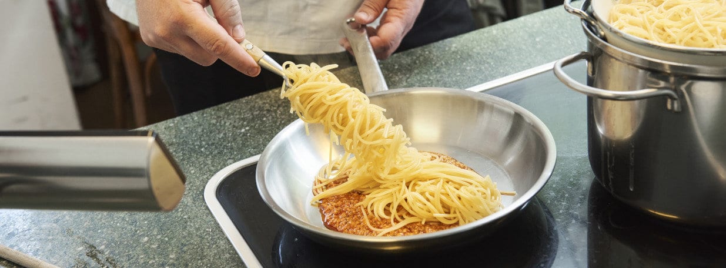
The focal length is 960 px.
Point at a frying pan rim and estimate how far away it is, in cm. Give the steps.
Position in the image: (430, 235)
Endpoints: (262, 198), (556, 153)
Apparent span = √((556 - 262)² + (198 - 153)²) = 297 px
Physical span ≈ 26.9 cm
Distance from the camera = focal length × physical span / apparent span = 960 × 26.9 / 297 = 86.9 cm
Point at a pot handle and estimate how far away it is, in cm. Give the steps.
Position in the image: (606, 92)
Endpoints: (554, 69), (677, 105)
Apparent span = √((677 - 554)² + (105 - 69)²) = 128 px
Physical span ≈ 11.1 cm
Distance from the camera = focal length × physical span / apparent span = 960 × 11.1 / 128 = 83.2 cm
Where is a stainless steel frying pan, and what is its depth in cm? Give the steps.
Position in the image: (427, 129)
Endpoints: (257, 175), (553, 140)
Apparent span = √((553 - 257)² + (175 - 140)²) = 298 px
Physical span ≈ 31.3 cm
Distance from the camera = focal length × physical span / apparent span = 960 × 31.3 / 298 = 100.8 cm
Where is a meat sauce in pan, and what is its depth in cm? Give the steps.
Position in the image: (354, 216)
Endpoints: (322, 218), (470, 168)
Apparent span = √((470 - 322)² + (218 - 168)²) = 156 px
Physical span ≈ 15.2 cm
Distance from the camera = focal length × physical span / apparent span = 960 × 15.2 / 156 = 93.5 cm
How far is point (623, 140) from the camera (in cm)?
85.8
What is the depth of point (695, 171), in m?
0.827
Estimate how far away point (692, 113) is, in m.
0.805
